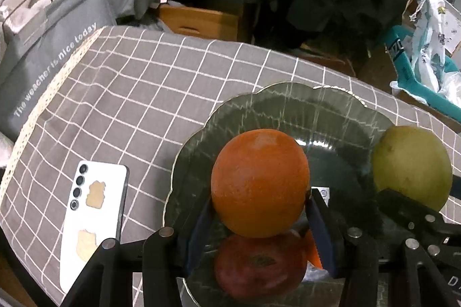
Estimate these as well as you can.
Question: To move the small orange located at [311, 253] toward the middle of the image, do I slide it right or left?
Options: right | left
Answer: left

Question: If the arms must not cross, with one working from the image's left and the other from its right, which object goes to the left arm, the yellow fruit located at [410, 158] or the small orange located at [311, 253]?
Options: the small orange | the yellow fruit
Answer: the small orange

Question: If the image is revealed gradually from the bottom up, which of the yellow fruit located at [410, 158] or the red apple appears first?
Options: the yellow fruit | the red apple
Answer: the red apple

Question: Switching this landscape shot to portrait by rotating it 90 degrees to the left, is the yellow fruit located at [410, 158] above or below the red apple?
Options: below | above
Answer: above

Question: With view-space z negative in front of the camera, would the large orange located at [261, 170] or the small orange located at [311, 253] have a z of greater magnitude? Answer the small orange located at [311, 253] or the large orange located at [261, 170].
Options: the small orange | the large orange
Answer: the small orange

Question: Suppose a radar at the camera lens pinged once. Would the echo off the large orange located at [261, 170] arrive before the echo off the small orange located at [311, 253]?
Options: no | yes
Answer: yes

